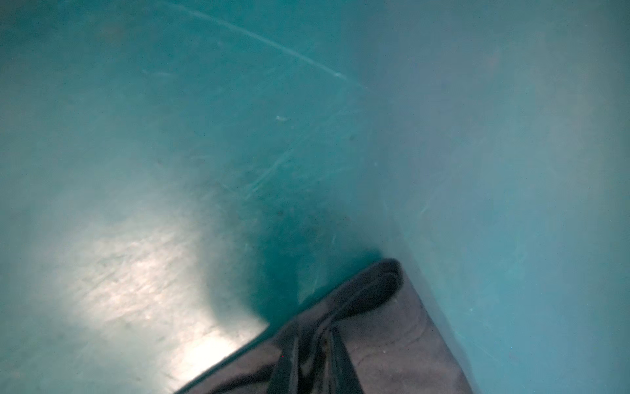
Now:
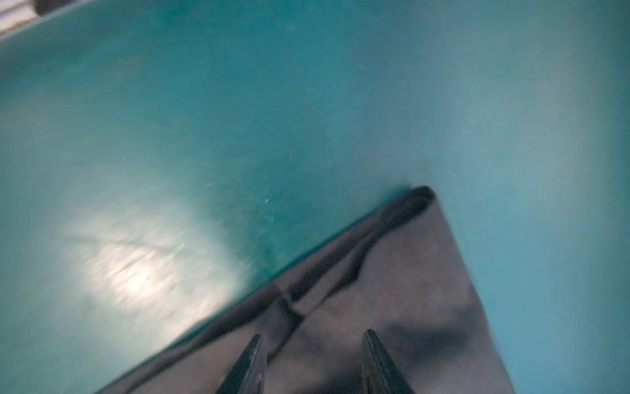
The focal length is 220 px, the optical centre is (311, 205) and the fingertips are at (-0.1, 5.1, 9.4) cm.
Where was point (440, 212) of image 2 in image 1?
[412, 292]
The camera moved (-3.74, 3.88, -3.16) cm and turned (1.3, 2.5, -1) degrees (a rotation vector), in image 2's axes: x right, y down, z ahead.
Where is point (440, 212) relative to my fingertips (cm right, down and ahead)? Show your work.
Same point in image 1: (412, 292)
Lens distortion: small
Without the rotation = (412, 292) rotated by (-1.3, -2.5, 1) degrees = (400, 298)
Disparity in y = 298 - 212 = 86 px
Pixels from centre = 298 - 205 = 93 px
Depth = (focal length * move down - pixels from centre * move ahead) / disparity = (220 * 3.88 - 93 * (-3.16)) / 86 = (853.6 - (-293.88)) / 86 = 1147.48 / 86 = 13.3 cm
Right of the camera = (x - centre x) * depth / focal length = (440 - 311) * 13.3 / 220 = 7.8 cm
Down from the camera = (y - centre y) * depth / focal length = (212 - 205) * 13.3 / 220 = 0.4 cm
Offset = (right, down, depth) - fingertips = (7.8, 0.4, 13.3) - (-0.1, 5.1, 9.4) = (7.9, -4.7, 3.9) cm
Between the fingers? no
